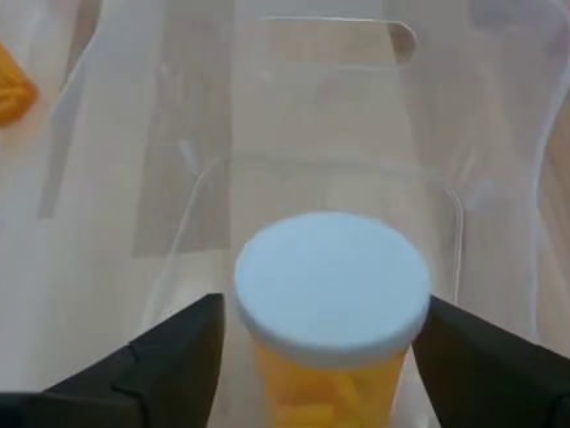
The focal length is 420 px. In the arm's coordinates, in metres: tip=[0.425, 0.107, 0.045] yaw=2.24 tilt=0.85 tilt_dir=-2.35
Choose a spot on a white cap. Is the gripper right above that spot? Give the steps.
White cap: at (333, 282)
Spot straight below the gripper: (319, 310)
Error right in the image: about 0.004 m
Error up in the image: about 0.000 m
Image right, in the arm's axes = (cos(yaw), sin(yaw)) = (cos(2.24), sin(2.24)) = (-0.620, 0.784)
Image up, in the arm's axes = (-sin(yaw), cos(yaw)) = (-0.784, -0.620)
Move = error right * image right + error up * image up = 0.004 * (-0.620, 0.784) + 0.000 * (-0.784, -0.620) = (-0.002, 0.003) m
Goal = tip + move = (0.425, 0.107) + (-0.002, 0.003) = (0.423, 0.110) m
Distance to move = sqrt((-0.002)^2 + 0.003^2) = 0.004 m
Lined up (within 0.02 m)? 0.004 < 0.02, so yes
